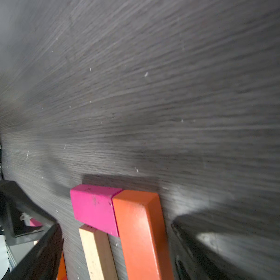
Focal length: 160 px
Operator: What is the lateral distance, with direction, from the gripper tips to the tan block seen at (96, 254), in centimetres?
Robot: 1.9 cm to the left
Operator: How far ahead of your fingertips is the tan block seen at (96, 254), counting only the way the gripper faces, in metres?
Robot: 0.016 m
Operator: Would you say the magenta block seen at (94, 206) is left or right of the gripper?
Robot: Left
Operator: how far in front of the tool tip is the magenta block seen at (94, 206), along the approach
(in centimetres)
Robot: 2.7 cm
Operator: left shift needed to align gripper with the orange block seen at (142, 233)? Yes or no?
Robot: No
